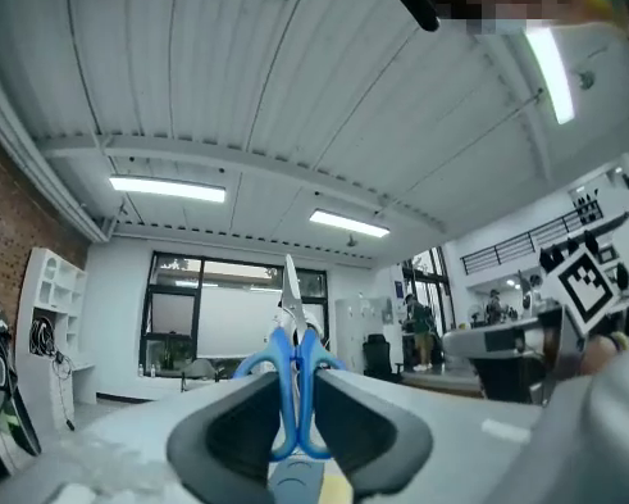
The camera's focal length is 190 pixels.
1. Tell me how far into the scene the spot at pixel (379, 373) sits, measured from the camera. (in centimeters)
289.8 centimeters
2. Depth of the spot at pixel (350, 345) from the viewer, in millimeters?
3203 millimeters
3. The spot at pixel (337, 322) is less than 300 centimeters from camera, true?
No
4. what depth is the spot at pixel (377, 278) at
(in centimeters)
473.7 centimeters
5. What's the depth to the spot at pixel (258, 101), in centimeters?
132.9 centimeters
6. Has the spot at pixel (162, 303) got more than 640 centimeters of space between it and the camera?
No
